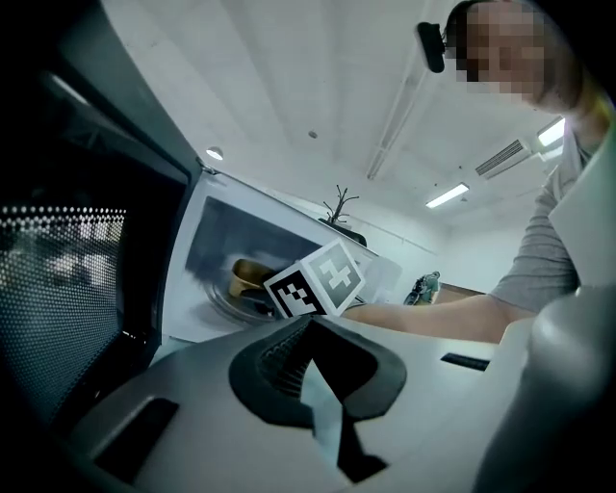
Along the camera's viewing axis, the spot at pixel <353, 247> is 26 centimetres out.
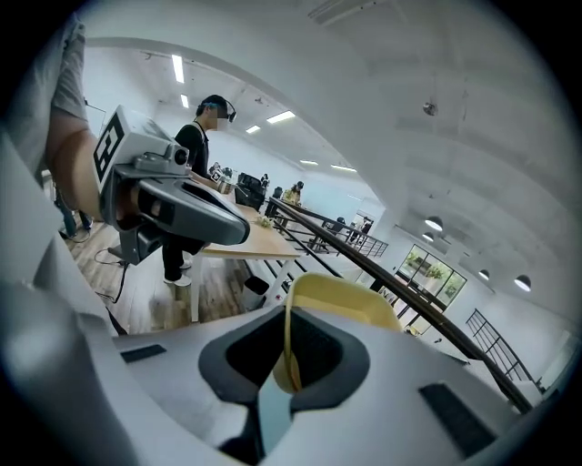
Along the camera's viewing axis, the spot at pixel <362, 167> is 250 centimetres out.
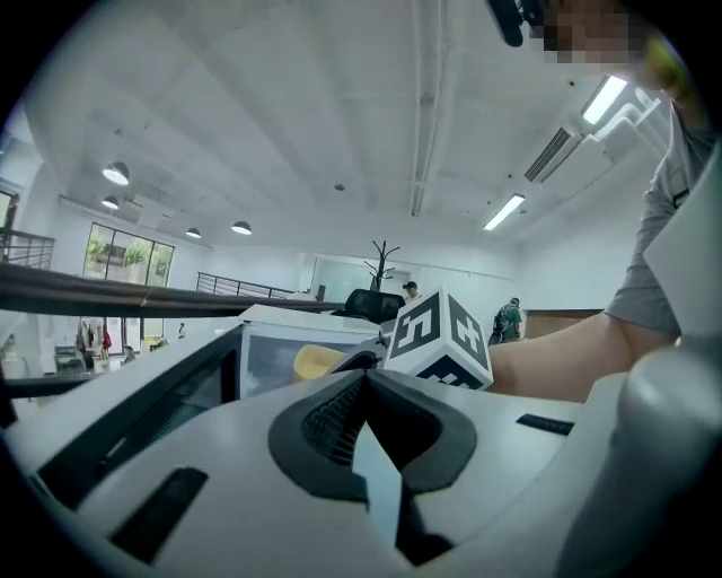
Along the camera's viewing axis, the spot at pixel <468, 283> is 381 centimetres out.
